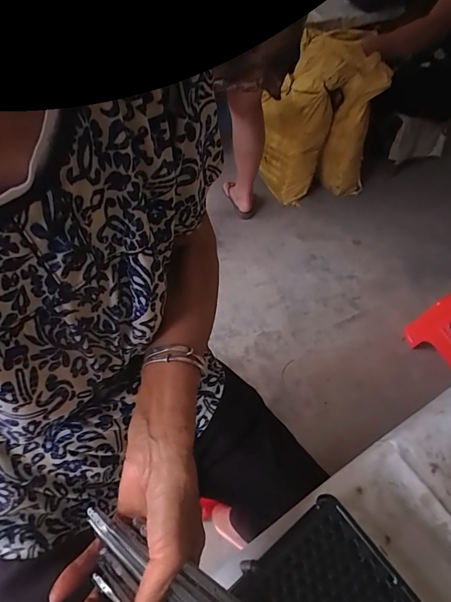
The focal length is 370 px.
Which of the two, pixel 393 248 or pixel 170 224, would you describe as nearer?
pixel 170 224

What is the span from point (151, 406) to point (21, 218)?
174 mm

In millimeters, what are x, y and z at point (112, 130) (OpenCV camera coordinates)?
(-65, -98, 215)

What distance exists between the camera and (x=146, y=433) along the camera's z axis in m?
0.290

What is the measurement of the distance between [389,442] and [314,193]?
150.9 centimetres

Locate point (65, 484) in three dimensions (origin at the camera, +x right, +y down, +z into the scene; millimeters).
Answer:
(-172, 197, 402)

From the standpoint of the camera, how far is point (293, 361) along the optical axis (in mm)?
1229

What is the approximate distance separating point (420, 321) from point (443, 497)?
93.8 cm

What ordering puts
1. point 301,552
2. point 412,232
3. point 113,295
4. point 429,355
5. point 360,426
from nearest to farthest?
point 113,295
point 301,552
point 360,426
point 429,355
point 412,232

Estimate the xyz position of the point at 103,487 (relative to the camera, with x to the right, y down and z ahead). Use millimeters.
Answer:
(-142, 216, 436)

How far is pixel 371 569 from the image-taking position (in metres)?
0.318

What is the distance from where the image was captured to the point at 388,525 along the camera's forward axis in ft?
1.342

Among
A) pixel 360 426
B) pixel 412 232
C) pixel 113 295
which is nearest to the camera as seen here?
pixel 113 295

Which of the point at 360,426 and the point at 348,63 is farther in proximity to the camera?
the point at 348,63

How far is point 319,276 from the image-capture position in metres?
1.473

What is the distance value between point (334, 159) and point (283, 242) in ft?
1.381

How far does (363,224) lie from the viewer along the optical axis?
1.615m

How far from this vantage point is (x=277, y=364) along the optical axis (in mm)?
1223

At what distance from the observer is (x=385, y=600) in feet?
1.005

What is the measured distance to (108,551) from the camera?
0.287 meters

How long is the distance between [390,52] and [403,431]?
143.9cm

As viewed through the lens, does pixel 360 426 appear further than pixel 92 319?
Yes

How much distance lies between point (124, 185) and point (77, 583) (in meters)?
0.284
